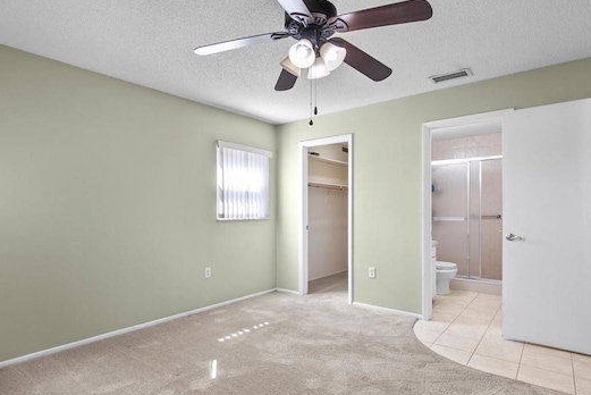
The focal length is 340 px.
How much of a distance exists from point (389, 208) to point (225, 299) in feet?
7.57

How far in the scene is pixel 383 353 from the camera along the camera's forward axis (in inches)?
108

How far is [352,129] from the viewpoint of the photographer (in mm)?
4305

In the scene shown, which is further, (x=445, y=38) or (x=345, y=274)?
(x=345, y=274)

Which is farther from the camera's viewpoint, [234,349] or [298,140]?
[298,140]

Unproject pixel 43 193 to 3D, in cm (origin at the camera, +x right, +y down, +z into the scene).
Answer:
(-205, -3, 282)

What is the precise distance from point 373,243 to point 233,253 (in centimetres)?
178

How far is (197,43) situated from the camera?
267 cm

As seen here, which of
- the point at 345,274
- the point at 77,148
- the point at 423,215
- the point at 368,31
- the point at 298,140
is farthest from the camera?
the point at 345,274

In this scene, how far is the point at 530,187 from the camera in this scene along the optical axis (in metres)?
2.99

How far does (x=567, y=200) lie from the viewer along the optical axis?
2811 millimetres

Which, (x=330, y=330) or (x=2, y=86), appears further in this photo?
(x=330, y=330)

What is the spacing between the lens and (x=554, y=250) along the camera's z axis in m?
2.86

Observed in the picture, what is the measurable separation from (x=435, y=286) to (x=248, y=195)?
2.77 m

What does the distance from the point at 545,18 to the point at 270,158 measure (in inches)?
134

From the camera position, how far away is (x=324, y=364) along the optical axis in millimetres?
2550

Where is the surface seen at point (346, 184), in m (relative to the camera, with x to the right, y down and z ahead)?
(0.97, -0.24, 6.55)

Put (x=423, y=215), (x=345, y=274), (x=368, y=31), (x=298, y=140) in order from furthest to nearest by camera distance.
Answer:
(x=345, y=274), (x=298, y=140), (x=423, y=215), (x=368, y=31)

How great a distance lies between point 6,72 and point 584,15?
161 inches

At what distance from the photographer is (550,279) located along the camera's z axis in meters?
2.86

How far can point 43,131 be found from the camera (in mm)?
2837

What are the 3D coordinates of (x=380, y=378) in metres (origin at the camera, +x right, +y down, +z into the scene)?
(0.59, 1.26, 2.32)

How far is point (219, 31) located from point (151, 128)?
1.56m
